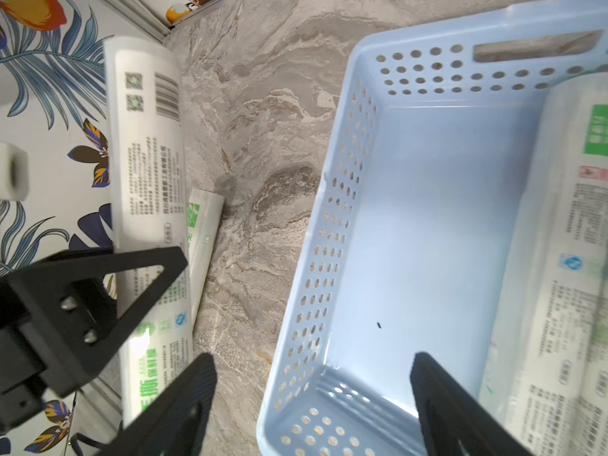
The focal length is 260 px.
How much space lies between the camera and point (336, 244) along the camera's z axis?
257 mm

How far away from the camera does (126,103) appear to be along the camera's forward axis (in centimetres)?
16.8

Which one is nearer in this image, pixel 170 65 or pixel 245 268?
pixel 170 65

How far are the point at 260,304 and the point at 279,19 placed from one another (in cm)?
41.2

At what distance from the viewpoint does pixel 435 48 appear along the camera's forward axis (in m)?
0.198

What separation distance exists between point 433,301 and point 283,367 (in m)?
0.146

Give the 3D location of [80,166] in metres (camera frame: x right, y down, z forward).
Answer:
(-0.485, -0.126, 0.579)

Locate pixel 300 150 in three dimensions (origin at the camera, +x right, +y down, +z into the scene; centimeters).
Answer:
(-0.4, -9.7, 34.2)

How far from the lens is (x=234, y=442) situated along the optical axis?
0.328 m

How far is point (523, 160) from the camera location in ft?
0.690

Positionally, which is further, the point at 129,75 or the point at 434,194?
the point at 434,194

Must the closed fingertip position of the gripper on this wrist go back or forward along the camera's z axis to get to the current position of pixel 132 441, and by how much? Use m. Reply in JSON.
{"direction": "back", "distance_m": 0.035}

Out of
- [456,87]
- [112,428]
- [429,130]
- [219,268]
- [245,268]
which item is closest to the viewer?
[456,87]

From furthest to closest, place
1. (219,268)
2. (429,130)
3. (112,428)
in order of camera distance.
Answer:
(112,428), (219,268), (429,130)

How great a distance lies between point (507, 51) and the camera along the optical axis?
0.599 ft

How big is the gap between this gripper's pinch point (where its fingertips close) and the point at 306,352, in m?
0.168

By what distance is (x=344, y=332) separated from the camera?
272 mm

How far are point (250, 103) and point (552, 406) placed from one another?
45.5 centimetres

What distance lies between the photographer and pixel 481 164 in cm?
22.7

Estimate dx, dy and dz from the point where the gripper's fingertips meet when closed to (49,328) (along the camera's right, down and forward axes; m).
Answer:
(-0.130, -0.003, 0.037)

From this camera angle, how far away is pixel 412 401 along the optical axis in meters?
0.230

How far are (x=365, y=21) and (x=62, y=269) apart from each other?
1.258ft

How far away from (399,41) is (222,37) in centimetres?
40.9

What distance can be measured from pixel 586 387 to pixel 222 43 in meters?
0.623

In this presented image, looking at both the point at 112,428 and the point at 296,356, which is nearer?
the point at 296,356

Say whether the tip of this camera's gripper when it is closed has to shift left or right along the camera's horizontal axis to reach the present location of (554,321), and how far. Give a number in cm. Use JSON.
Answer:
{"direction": "right", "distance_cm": 15.2}

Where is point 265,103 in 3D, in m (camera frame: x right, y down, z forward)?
(-0.059, -0.178, 0.392)
